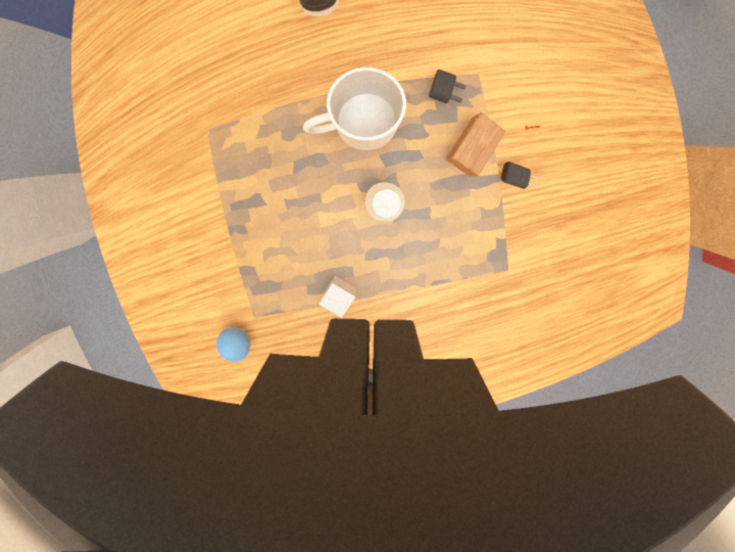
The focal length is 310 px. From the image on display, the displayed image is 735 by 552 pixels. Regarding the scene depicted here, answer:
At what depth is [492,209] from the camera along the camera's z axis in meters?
0.425

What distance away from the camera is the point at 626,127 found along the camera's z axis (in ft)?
1.231

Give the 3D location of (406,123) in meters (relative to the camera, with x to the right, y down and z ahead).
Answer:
(0.054, -0.211, 0.392)

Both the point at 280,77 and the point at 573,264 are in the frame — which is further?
the point at 573,264

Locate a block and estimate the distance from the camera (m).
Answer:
(476,145), 0.361 m

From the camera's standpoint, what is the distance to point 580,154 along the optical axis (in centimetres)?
39.7

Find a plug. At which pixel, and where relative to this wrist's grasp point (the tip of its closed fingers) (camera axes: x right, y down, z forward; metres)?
[444,87], offset (0.102, -0.273, 0.259)

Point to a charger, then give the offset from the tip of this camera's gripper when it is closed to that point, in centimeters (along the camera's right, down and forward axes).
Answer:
(517, 175), offset (21.0, -16.3, 29.3)

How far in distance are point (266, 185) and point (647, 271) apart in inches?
28.78

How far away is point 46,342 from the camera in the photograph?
3.386ft

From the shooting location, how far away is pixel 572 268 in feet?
1.484

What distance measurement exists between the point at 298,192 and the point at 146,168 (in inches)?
10.93

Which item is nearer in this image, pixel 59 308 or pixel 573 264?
pixel 573 264

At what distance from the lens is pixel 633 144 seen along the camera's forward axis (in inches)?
15.10

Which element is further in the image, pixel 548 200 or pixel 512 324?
pixel 512 324

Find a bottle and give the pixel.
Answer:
(384,201)

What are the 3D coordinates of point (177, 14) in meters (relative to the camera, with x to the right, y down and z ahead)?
(-0.325, -0.445, 0.322)

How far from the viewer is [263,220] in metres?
0.431

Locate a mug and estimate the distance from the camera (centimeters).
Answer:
(362, 108), 38.2 centimeters

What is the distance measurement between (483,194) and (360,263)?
8.13 inches

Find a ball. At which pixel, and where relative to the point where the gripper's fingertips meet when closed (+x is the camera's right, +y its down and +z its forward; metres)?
(233, 343), offset (-0.206, 0.083, 0.340)

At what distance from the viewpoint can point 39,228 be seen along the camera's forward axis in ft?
2.077

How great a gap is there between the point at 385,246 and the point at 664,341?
2.072 meters
